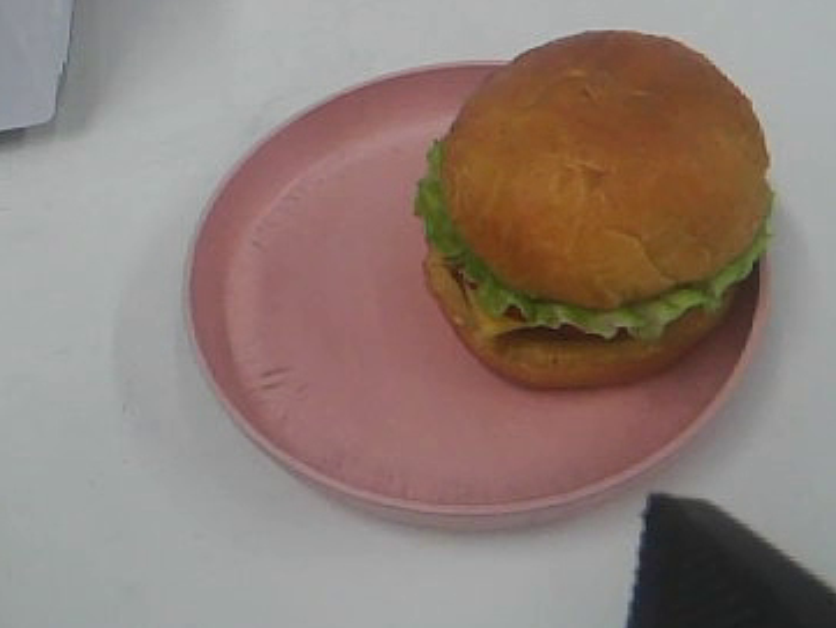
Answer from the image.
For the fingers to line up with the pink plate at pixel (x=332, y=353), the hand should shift 0.014 m right.
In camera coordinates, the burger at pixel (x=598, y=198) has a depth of 0.349 m.
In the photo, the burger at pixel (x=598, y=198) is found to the right of the gripper.
